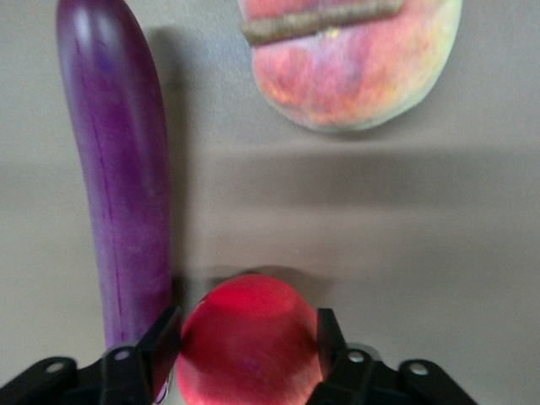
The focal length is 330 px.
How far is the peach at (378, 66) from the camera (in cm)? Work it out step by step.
Actual size ≈ 6.3 cm
Edge pixels: (268, 101), (453, 43)
Size in the image = √((453 − 268)² + (101 − 43)²) = 194 px
Depth = focal length × actual size ÷ size in the image = 330 × 6.3 ÷ 194 = 10.7 cm
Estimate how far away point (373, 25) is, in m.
0.094
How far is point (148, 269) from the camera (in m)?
0.167
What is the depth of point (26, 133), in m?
0.185
